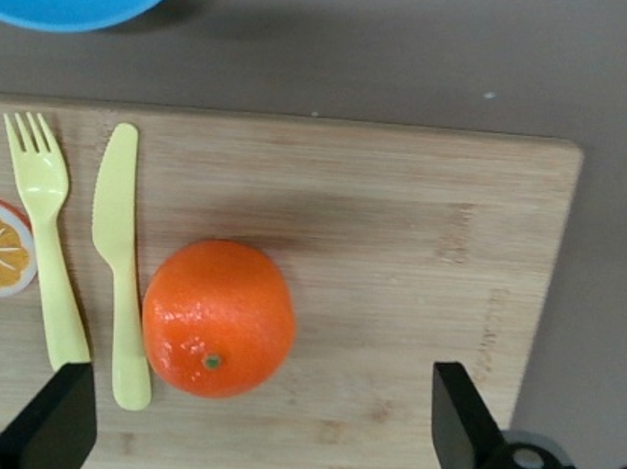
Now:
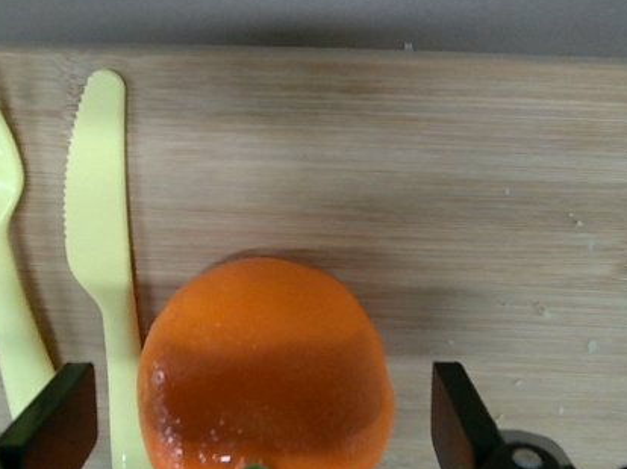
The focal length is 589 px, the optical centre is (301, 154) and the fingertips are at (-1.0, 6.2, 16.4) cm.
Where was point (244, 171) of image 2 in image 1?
[210, 187]
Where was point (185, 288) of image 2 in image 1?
[172, 257]
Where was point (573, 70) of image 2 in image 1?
[408, 136]
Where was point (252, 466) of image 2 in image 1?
[211, 358]
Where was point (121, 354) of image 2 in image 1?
[125, 299]
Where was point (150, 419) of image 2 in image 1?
[150, 331]
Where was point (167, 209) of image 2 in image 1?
[160, 208]
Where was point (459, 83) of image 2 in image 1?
[342, 141]
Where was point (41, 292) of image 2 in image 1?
[72, 259]
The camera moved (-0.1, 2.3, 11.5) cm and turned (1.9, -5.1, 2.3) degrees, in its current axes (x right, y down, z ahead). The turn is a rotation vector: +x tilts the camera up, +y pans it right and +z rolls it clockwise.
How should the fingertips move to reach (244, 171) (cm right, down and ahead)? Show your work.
Match in image 1: (210, 187)
Lens distortion: small
Corrected for the turn = (210, 187) rotated by (-1.9, 5.1, -2.3) degrees = (265, 209)
Disparity in y = 209 - 171 = 38 px
Pixels from centre = 209 - 154 = 55 px
Depth = (focal length * move down - pixels from centre * move ahead) / disparity = (589 * 2.3 - 55 * 11.5) / 38 = (1354.7 - 632.5) / 38 = 722.2 / 38 = 19.0 cm
Right of the camera = (x - centre x) * depth / focal length = (244 - 301) * 19.0 / 589 = -1.8 cm
Down from the camera = (y - centre y) * depth / focal length = (171 - 154) * 19.0 / 589 = 0.5 cm
Offset = (right, down, depth) - fingertips = (-1.8, 0.5, 19.0) - (-1.0, 6.2, 16.4) = (-0.8, -5.7, 2.6) cm
Between the fingers? no
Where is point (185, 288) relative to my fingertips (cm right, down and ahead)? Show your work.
Match in image 1: (172, 257)
Lens distortion: small
Corrected for the turn = (172, 257) rotated by (-1.9, 5.1, -2.3) degrees = (230, 280)
Disparity in x = 230 - 185 = 45 px
Pixels from centre = 230 - 301 = -71 px
Depth = (focal length * move right - pixels from centre * move ahead) / disparity = (589 * (-0.1) - (-71) * 11.5) / 45 = (-58.9 - (-816.5)) / 45 = 757.6 / 45 = 16.8 cm
Right of the camera = (x - centre x) * depth / focal length = (185 - 301) * 16.8 / 589 = -3.3 cm
Down from the camera = (y - centre y) * depth / focal length = (288 - 154) * 16.8 / 589 = 3.8 cm
Offset = (right, down, depth) - fingertips = (-3.3, 3.8, 16.8) - (-1.0, 6.2, 16.4) = (-2.3, -2.4, 0.4) cm
Between the fingers? no
